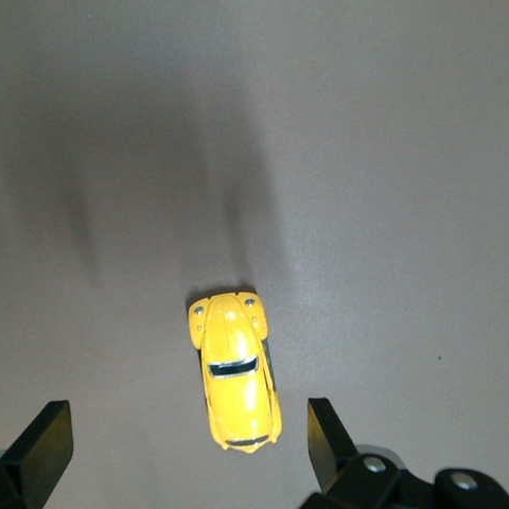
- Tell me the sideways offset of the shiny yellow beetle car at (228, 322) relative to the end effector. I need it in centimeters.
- 1.7 centimeters right
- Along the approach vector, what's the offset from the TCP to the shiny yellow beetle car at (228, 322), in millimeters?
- approx. 70 millimeters
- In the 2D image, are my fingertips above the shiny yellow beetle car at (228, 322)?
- no
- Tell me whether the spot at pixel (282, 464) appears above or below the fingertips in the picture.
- below
